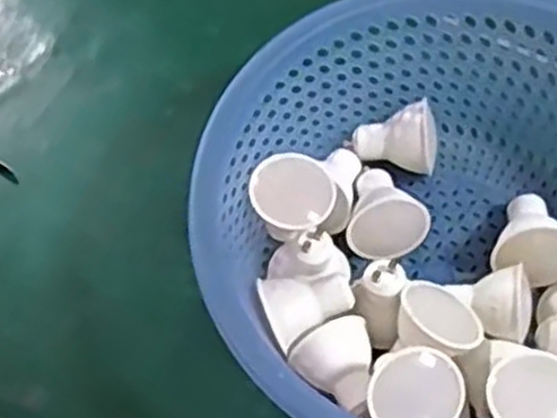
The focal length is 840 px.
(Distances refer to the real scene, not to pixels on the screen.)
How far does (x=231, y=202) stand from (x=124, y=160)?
129 millimetres

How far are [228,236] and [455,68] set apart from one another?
0.606 feet

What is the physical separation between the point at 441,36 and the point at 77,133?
0.242m

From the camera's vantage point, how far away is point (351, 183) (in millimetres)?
527

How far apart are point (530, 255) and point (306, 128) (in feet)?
0.496

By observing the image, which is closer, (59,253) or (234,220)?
(234,220)

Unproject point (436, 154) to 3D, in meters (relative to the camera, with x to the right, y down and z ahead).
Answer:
(0.099, -0.034, 0.539)

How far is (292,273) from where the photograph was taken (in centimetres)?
48.1

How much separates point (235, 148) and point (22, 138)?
188 millimetres

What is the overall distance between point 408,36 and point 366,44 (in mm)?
26

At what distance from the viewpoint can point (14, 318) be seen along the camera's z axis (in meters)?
0.494

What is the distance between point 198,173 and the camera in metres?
0.432

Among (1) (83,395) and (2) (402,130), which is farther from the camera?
(2) (402,130)

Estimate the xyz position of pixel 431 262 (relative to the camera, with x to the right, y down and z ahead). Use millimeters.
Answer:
(93, 33, 516)

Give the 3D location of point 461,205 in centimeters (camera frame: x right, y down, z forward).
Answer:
(11.5, -0.2, 53.6)

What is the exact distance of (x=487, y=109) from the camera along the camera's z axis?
53.9cm

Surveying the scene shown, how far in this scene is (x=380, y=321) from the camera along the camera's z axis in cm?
46.3

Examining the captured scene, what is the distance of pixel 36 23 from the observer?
2.012 feet

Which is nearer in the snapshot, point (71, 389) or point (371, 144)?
point (71, 389)

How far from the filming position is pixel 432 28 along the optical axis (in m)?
0.503

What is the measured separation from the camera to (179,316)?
0.500 metres
